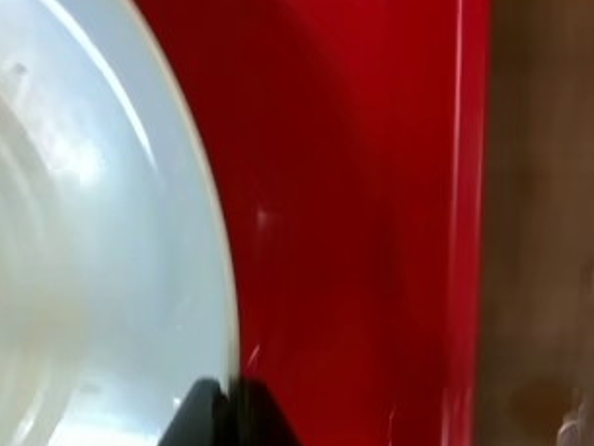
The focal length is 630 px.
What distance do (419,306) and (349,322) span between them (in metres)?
0.014

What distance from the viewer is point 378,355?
12.6 centimetres

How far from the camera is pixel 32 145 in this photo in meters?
0.114

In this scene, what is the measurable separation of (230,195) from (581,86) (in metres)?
0.067

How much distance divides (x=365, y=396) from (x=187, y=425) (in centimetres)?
5.9

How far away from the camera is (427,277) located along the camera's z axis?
0.123 meters

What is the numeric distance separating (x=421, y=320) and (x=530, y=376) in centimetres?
2.3

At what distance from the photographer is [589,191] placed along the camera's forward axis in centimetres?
12.0

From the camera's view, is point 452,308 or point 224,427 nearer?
point 224,427

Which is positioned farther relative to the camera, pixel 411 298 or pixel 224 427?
pixel 411 298

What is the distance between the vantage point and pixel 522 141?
0.120m

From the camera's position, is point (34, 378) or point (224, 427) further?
point (34, 378)

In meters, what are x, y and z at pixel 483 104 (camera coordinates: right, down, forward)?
(0.034, -0.022, 0.119)

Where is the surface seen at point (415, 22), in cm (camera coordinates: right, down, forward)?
(2.2, -3.7, 11.6)

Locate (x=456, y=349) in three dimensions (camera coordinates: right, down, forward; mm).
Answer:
(30, 24, 126)

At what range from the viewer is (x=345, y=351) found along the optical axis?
0.126 m

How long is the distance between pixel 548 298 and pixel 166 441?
0.081 metres

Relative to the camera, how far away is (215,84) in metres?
0.121

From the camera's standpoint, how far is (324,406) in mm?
129

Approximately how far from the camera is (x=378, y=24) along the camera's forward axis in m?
0.117

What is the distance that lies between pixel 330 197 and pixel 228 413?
0.047m
